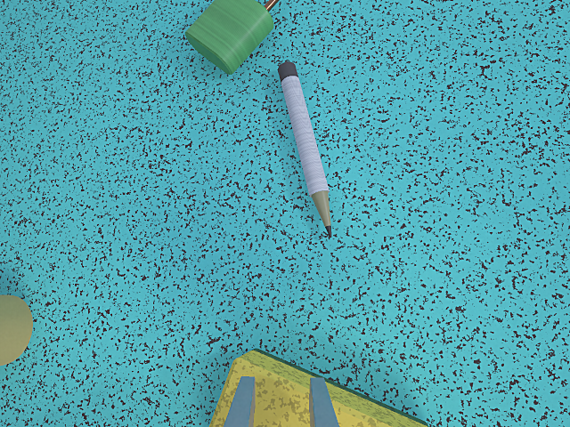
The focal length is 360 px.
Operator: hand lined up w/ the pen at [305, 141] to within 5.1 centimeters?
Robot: no
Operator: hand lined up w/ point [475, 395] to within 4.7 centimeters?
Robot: no
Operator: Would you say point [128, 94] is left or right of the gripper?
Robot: left
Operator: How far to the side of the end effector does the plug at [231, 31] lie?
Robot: left: 3.1 centimeters
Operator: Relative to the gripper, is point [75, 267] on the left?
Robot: yes
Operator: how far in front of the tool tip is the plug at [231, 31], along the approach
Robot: 12.4 centimeters
